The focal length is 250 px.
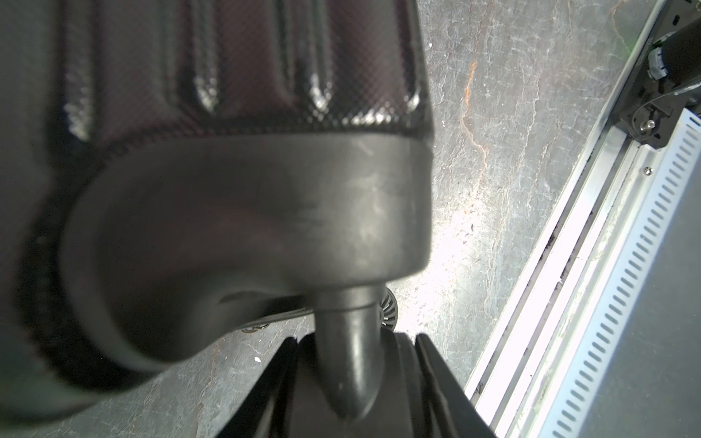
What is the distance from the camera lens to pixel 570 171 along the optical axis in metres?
0.29

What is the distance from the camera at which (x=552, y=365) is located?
0.27 meters

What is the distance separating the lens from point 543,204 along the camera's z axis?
11.29 inches

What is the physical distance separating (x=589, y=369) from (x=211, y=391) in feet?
1.33

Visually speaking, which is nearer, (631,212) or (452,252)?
(452,252)

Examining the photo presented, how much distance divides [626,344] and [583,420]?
0.10 meters

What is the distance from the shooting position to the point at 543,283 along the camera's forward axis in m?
0.28

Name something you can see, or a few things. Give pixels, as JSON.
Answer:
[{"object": "caster stem", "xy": [349, 303]}]

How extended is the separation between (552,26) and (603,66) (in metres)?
0.08

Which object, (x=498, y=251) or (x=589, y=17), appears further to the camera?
(x=589, y=17)

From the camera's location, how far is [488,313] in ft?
0.89

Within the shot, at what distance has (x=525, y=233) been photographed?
0.28 metres

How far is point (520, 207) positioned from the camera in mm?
284

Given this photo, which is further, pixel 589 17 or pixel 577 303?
pixel 589 17

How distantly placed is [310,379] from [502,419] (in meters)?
0.31

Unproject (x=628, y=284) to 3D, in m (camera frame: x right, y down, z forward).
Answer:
(0.324, 0.077, 0.286)

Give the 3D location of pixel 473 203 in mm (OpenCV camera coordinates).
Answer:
(138, -11, 279)

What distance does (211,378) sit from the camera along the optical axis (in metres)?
0.24
